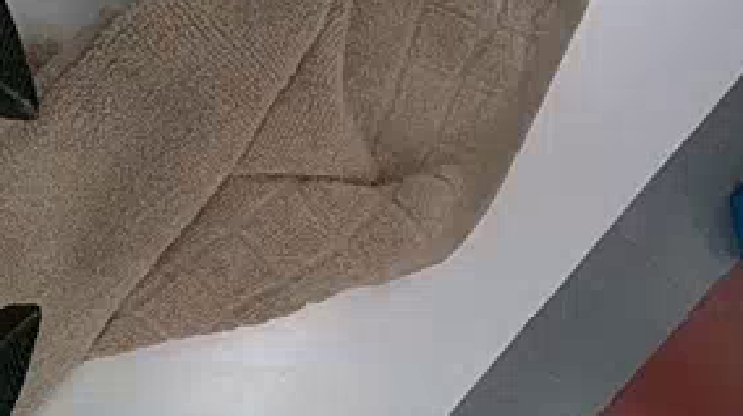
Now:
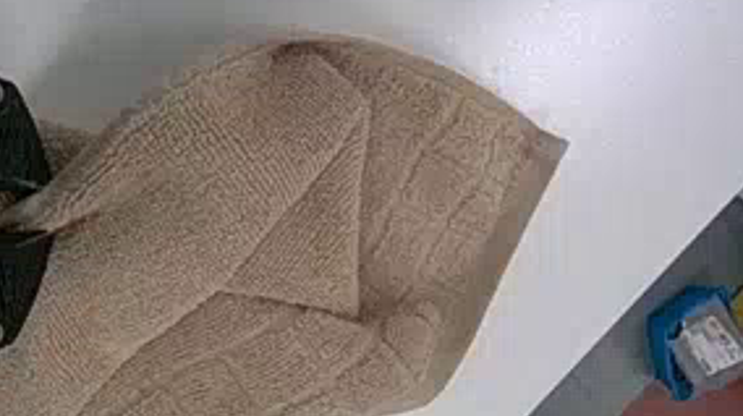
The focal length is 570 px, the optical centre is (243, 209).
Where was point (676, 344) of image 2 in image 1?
out of view
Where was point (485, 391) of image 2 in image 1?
[565, 199]
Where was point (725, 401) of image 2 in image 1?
out of view
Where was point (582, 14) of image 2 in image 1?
out of view
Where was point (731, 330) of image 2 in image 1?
out of view
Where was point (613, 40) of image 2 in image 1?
out of view
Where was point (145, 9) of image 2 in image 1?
out of view
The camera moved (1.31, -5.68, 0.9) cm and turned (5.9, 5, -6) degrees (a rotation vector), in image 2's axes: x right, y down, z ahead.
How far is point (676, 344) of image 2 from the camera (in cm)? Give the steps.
Same point in image 1: out of view, so can't triangulate
Depth ≈ 158.6 cm
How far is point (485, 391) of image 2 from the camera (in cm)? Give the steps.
Same point in image 1: (565, 199)
Lens distortion: small
Without the rotation = (565, 199) rotated by (-5.9, -5, 6) degrees = (500, 287)
Parallax in y = 287 - 391 = -104 px
Pixels from centre = 287 - 209 = 78 px
Depth = (focal length × move down - pixels from centre × move ahead) / parallax = (570 × (-5.68) - 78 × 0.9) / (-104) = (-3237.6 - 70.2) / (-104) = -3307.8 / (-104) = 31.8 cm
